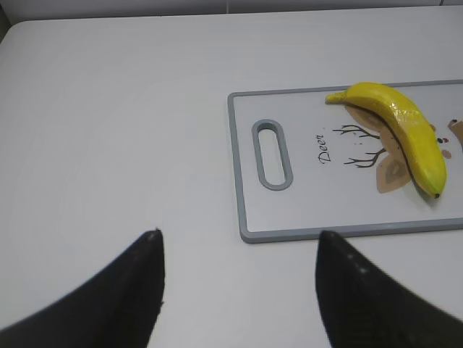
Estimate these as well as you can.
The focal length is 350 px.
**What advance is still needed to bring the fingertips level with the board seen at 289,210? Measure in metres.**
0.246 metres

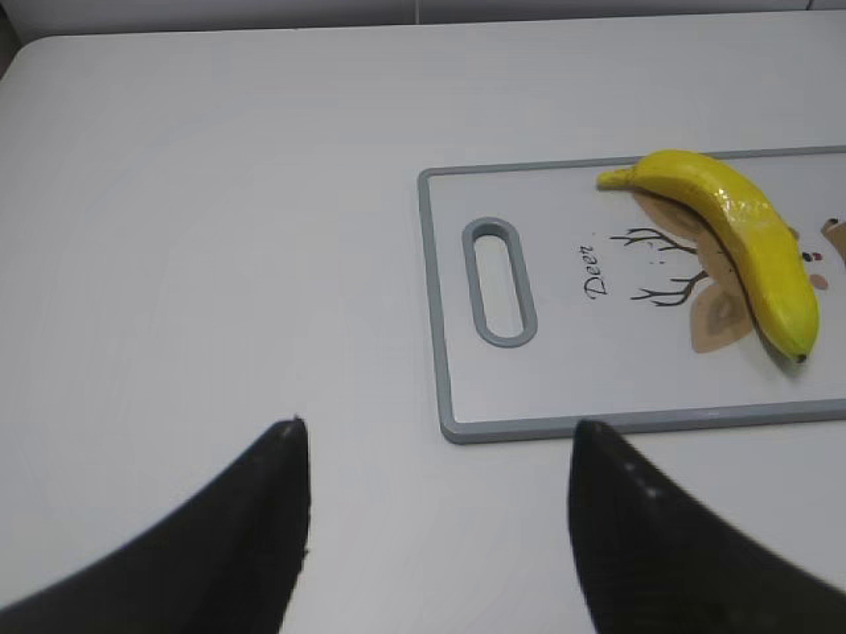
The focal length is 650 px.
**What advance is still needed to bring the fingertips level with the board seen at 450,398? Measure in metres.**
0.237 metres

